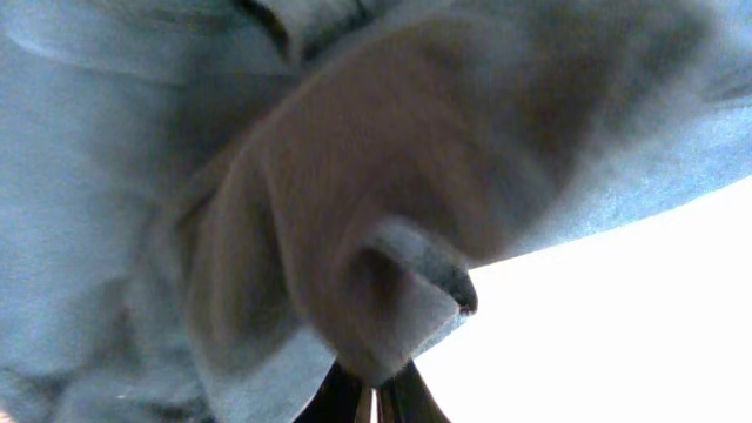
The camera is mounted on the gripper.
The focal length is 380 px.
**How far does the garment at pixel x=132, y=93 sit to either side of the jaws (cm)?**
6.4 left

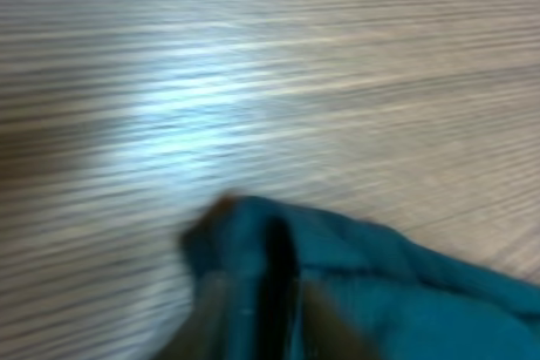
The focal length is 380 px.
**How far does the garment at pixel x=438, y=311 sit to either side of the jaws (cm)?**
8.8 right

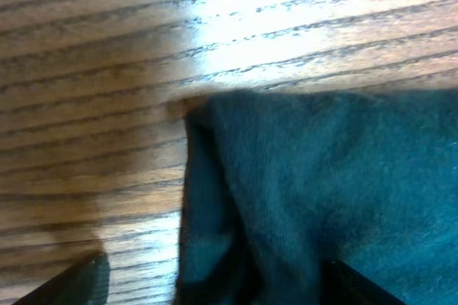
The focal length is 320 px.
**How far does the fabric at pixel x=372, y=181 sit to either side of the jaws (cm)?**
4.7 right

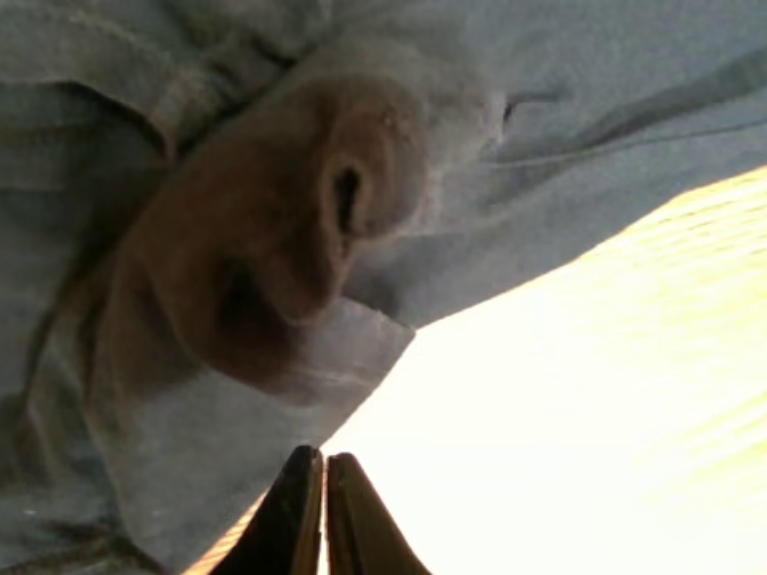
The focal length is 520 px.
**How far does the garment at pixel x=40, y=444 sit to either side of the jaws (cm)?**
8.4 left

